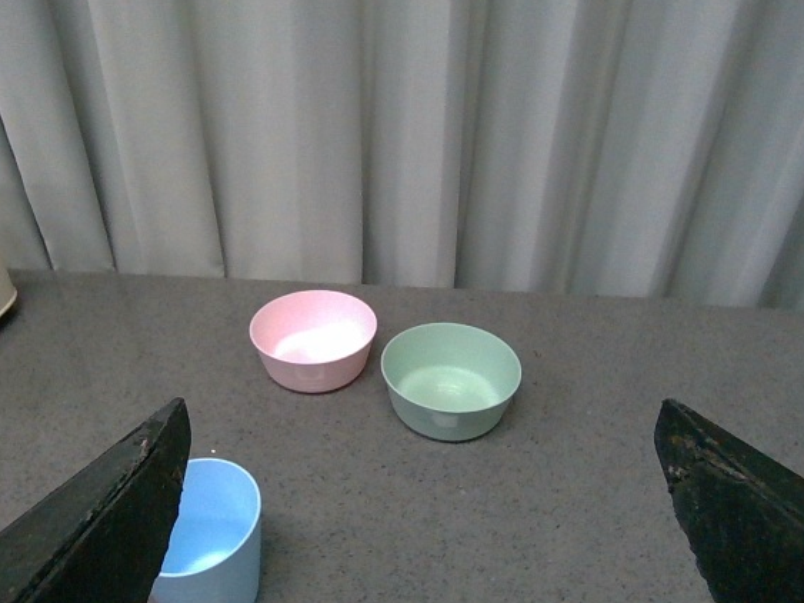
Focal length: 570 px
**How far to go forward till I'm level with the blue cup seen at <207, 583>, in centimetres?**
approximately 10.3 centimetres

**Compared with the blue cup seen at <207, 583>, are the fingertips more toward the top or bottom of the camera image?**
top

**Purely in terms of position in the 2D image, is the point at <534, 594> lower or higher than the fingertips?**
lower

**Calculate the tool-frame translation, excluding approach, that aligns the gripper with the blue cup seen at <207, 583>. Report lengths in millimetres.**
91 millimetres to the left / 214 millimetres down

